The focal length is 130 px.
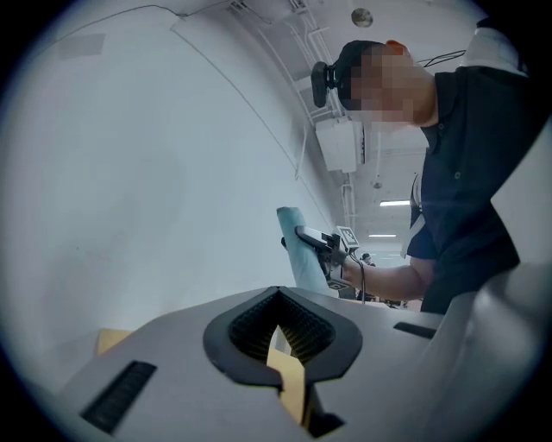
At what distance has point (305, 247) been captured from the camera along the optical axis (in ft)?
0.908

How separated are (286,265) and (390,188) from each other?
385.2 centimetres

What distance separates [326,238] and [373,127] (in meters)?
2.178

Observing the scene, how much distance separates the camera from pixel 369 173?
2789 millimetres

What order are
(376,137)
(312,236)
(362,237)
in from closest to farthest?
1. (312,236)
2. (376,137)
3. (362,237)

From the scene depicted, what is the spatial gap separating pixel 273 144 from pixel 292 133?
565mm

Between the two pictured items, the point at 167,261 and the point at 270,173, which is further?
the point at 270,173

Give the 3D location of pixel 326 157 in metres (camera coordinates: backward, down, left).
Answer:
(-1.938, -1.047, -0.852)

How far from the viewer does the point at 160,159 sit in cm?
39.6

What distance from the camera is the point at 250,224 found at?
2.692 feet

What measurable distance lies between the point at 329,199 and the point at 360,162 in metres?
1.338

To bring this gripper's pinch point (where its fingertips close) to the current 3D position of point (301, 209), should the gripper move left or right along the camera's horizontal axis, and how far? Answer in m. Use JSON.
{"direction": "right", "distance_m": 0.308}

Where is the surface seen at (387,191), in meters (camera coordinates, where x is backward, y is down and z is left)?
(-3.036, -0.865, -3.285)

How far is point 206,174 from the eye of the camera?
577mm

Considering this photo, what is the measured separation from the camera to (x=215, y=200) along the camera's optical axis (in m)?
0.618

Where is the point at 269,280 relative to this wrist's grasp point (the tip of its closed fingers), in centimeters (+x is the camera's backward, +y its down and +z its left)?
(-83.7, 41.0, 4.9)

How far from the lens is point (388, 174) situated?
2555 mm

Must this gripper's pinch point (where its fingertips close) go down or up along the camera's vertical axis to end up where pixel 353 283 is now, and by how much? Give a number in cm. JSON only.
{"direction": "down", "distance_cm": 10.5}

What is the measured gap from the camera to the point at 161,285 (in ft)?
1.249

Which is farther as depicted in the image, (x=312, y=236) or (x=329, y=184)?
(x=329, y=184)

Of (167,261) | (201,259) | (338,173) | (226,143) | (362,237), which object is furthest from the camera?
(362,237)

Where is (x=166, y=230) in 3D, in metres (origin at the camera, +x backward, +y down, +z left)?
(-0.425, 0.040, 0.425)

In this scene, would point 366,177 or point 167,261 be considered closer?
point 167,261

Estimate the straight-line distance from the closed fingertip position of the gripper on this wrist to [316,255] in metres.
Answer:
0.188

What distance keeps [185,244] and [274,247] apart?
0.671 meters

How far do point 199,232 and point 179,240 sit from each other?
0.097 m

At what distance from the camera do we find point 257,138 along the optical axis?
89.8cm
